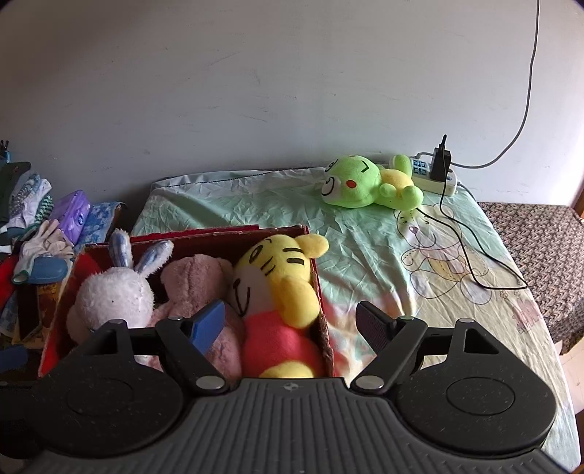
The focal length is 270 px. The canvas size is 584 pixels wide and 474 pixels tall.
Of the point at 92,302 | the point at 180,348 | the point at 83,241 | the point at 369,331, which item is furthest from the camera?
the point at 83,241

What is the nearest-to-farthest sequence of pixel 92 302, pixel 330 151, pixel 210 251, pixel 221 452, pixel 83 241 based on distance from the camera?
pixel 221 452 → pixel 92 302 → pixel 210 251 → pixel 83 241 → pixel 330 151

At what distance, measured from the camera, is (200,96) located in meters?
0.514

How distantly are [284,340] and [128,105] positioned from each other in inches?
24.28

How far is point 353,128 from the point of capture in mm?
590

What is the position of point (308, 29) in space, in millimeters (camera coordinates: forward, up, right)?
(427, 416, 33)

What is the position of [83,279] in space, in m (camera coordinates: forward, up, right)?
(0.272, -0.053, -0.267)

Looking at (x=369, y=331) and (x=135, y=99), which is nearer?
(x=369, y=331)

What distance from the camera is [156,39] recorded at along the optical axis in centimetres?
40.5

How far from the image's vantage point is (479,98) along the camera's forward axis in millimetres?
512

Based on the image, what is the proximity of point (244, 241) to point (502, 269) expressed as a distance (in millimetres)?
462

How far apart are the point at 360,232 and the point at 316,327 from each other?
289 millimetres

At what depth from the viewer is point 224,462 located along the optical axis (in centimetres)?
3.3

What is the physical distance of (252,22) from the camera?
40.9cm

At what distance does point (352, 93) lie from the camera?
53.0 cm

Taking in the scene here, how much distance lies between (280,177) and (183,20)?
1.364 feet

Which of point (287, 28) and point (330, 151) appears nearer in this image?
point (287, 28)

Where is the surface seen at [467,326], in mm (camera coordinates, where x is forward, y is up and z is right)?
(78, -31, 61)

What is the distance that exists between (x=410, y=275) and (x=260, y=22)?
54.7 cm

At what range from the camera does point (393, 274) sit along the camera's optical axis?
40.3 cm

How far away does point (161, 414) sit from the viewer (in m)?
0.043

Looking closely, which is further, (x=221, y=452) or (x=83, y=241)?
(x=83, y=241)

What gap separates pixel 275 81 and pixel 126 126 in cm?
37.3
